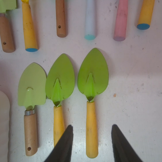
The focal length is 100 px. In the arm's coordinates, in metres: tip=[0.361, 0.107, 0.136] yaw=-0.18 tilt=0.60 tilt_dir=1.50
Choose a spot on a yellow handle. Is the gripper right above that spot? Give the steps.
Yellow handle: pixel (91, 127)
Spot straight below the gripper: (96, 108)
Offset right in the picture: about -0.008 m
Offset up in the picture: about -0.033 m
Picture right, in the arm's axes = (cos(yaw), sin(yaw)) = (cos(-0.18), sin(-0.18)) = (0.984, -0.179)
Picture up, in the arm's axes = (-sin(yaw), cos(yaw)) = (0.179, 0.984)
Move = offset right * picture right + offset up * picture up = -0.008 * (0.984, -0.179) + (-0.033) * (0.179, 0.984) = (-0.014, -0.031) m
New position = tip + move = (0.361, 0.107) + (-0.014, -0.031) = (0.347, 0.076) m
Length of the move = sqrt((-0.014)^2 + (-0.031)^2) = 0.034 m
Lined up (within 0.02 m)? 0.034 >= 0.02, so no
